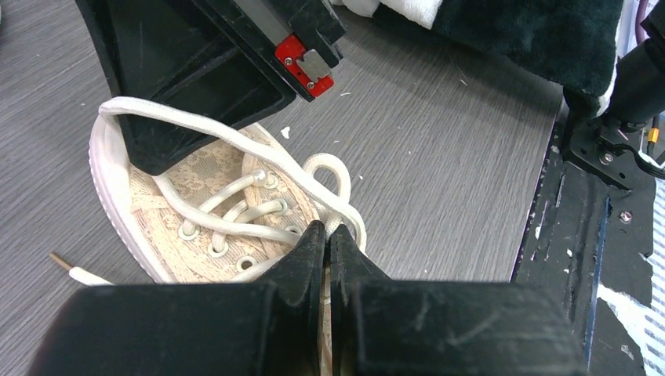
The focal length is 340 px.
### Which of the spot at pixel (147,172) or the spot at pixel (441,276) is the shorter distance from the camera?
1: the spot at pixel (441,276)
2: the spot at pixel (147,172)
2: the spot at pixel (147,172)

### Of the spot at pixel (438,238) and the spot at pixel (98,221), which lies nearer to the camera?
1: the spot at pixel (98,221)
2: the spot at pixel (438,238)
1: the spot at pixel (98,221)

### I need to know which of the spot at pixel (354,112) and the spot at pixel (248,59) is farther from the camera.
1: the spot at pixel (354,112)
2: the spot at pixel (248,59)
1: the spot at pixel (354,112)

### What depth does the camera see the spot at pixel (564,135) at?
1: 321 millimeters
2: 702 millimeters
1: 321 millimeters

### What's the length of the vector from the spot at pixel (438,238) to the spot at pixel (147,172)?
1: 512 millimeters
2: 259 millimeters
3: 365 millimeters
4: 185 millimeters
4: 185 millimeters

